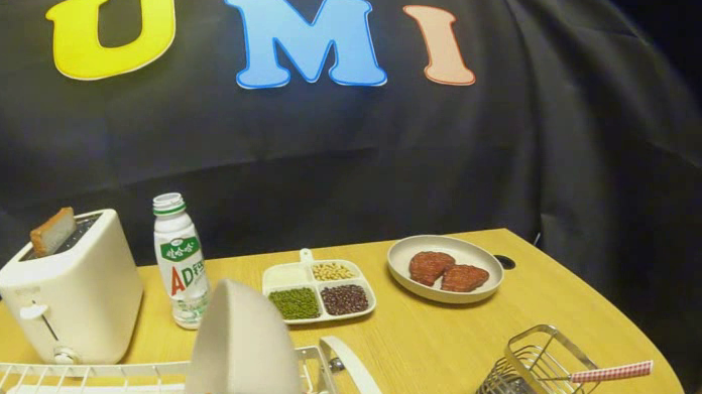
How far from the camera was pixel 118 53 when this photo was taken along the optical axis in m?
0.514

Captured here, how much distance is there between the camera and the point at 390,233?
0.846 metres

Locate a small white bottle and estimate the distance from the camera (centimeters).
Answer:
(180, 259), 32.6 centimeters

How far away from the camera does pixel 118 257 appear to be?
350 mm

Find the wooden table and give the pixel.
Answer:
(452, 356)

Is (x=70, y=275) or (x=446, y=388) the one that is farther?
(x=446, y=388)

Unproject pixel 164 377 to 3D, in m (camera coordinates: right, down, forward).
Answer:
(-0.192, 0.219, 0.260)

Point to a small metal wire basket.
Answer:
(528,386)

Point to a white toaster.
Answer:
(74, 289)

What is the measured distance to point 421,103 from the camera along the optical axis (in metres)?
0.809

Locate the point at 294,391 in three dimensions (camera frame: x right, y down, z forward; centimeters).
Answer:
(-1.6, 7.6, 9.4)

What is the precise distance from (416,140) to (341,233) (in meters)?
0.328

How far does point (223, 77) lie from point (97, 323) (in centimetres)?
58.2

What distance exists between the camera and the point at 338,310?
0.398 m

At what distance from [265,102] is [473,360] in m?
0.639

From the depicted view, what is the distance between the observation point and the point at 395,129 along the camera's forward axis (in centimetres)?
79.4

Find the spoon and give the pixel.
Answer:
(607, 372)

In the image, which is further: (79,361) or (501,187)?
(501,187)

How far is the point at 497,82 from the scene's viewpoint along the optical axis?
891 mm

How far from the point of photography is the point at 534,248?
0.672 metres

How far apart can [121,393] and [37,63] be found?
77.6cm

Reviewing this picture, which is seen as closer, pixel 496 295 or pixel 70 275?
pixel 70 275
